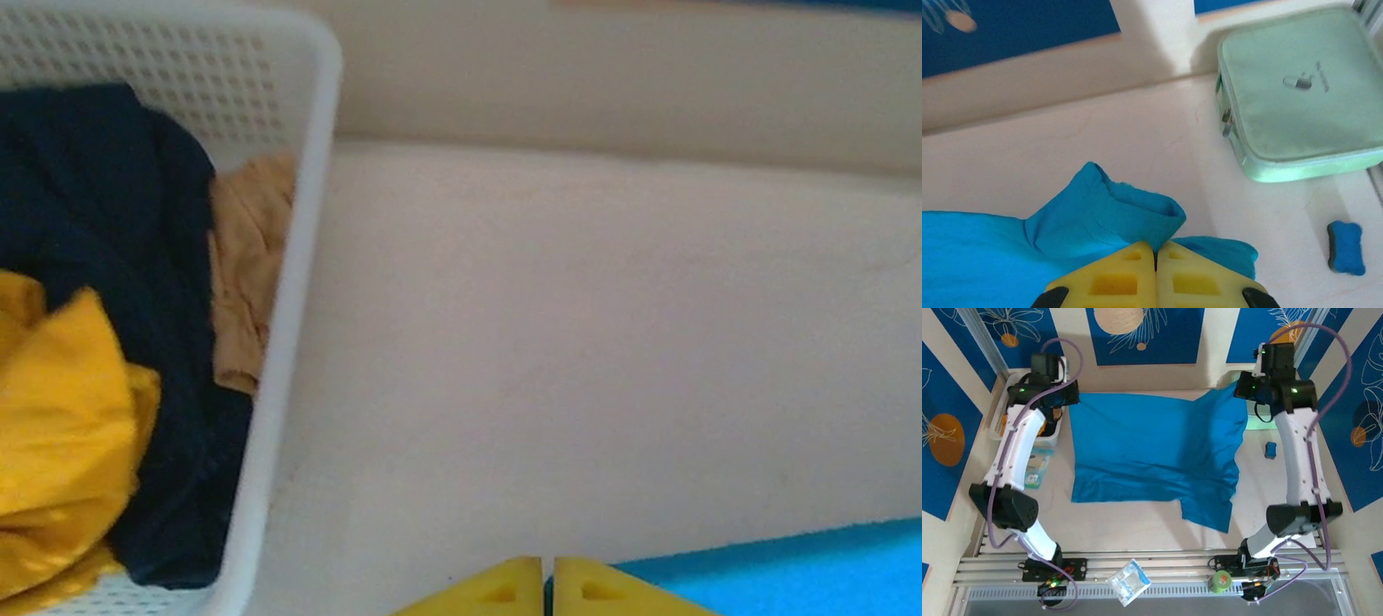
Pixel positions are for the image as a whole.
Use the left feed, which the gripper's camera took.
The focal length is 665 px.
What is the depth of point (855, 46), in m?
0.42
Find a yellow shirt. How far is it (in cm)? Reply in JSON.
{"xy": [61, 431], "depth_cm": 27.3}
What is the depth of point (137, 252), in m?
0.34
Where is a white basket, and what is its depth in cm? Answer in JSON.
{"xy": [280, 383], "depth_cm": 30.3}
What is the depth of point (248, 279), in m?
0.39
